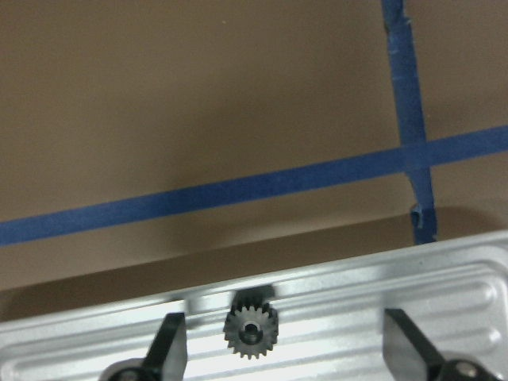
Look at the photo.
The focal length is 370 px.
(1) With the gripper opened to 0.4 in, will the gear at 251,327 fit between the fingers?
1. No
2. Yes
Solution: 1
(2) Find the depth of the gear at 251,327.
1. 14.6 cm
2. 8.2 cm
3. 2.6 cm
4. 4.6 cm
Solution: 1
